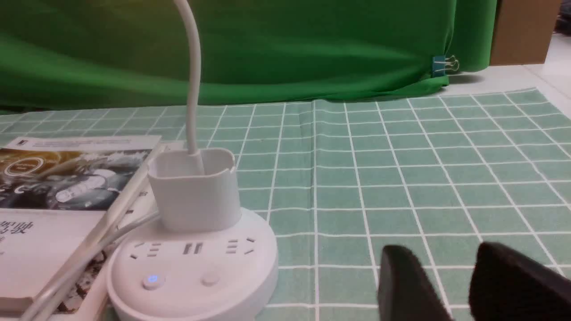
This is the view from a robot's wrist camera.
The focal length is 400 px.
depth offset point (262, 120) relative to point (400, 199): 183 millimetres
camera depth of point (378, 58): 647 millimetres
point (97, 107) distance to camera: 670 millimetres
